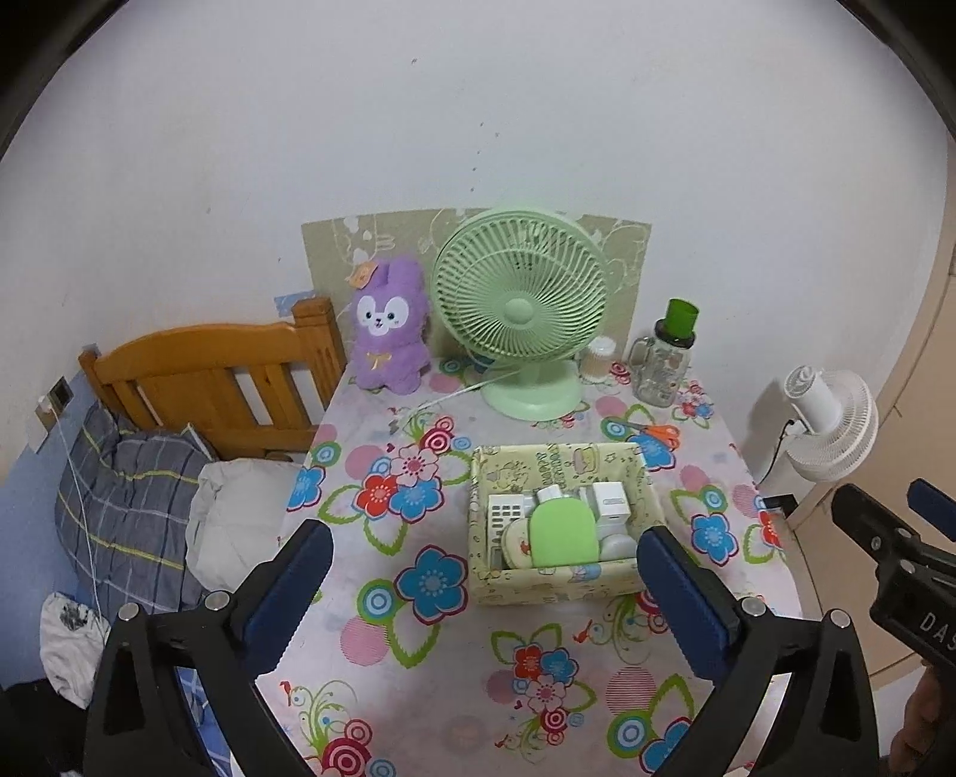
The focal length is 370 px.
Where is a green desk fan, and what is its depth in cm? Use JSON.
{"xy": [519, 287], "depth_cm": 38.3}
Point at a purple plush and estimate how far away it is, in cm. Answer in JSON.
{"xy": [389, 354], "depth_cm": 57.9}
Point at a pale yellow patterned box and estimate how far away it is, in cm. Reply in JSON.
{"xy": [499, 468], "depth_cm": 42.3}
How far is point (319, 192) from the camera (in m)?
0.478
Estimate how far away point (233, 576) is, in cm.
43.7
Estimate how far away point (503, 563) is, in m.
0.377
